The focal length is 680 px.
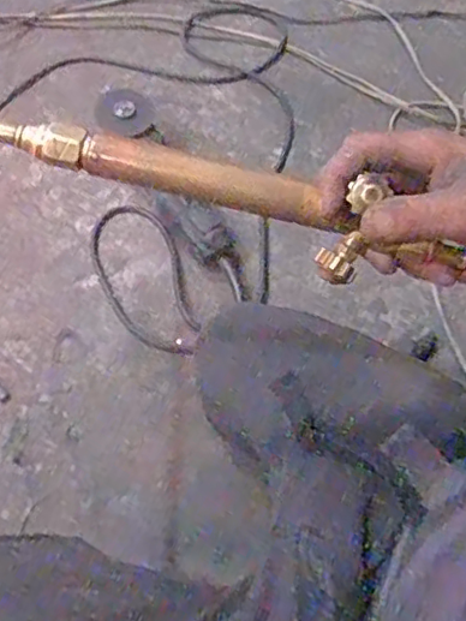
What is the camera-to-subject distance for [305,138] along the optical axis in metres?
1.024

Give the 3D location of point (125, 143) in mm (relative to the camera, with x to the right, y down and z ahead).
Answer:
(-65, -101, 396)

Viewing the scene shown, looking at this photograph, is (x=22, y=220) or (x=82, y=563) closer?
(x=82, y=563)

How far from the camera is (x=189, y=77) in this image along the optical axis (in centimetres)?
105.5

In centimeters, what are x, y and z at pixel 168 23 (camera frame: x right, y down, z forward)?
(-10.9, -49.0, 109.2)

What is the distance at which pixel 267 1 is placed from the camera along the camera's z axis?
112.8 cm

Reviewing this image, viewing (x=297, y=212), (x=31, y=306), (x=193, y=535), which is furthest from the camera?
(x=31, y=306)

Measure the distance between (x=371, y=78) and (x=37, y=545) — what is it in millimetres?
865

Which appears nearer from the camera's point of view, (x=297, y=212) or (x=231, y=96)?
(x=297, y=212)

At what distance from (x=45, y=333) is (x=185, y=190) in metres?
0.520

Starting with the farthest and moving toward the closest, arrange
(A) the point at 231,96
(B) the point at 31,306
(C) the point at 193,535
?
1. (A) the point at 231,96
2. (B) the point at 31,306
3. (C) the point at 193,535

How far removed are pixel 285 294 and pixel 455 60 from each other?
603 mm

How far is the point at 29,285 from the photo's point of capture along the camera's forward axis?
2.953ft

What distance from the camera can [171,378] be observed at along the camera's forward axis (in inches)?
33.75

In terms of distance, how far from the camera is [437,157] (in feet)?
1.243

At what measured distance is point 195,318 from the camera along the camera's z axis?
34.84 inches

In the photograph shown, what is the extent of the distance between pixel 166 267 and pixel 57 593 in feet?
1.538

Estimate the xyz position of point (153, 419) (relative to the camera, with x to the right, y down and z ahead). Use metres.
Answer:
(-0.096, 0.124, 0.840)

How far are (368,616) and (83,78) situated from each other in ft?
2.771

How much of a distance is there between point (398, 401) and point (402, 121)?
1.902 ft

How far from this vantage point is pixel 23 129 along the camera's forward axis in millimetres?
398

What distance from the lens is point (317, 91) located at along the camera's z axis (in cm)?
105.7

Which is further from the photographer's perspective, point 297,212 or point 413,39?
point 413,39
